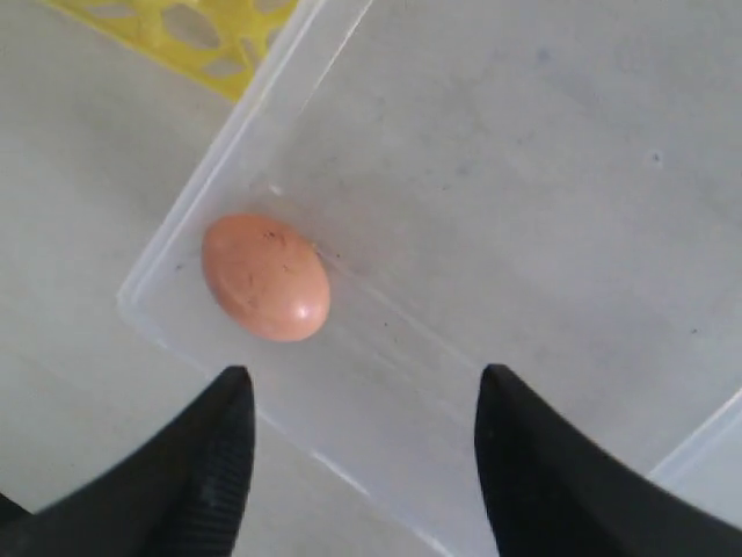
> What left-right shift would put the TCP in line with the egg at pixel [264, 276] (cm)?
3.7 centimetres left.
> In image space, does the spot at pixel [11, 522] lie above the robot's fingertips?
No.
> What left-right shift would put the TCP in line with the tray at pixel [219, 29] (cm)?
6.0 centimetres left.
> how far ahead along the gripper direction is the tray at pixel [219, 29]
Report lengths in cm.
15.5 centimetres.
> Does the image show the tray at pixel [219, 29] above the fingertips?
Yes.
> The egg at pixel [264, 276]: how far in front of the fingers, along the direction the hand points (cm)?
9.1 centimetres.
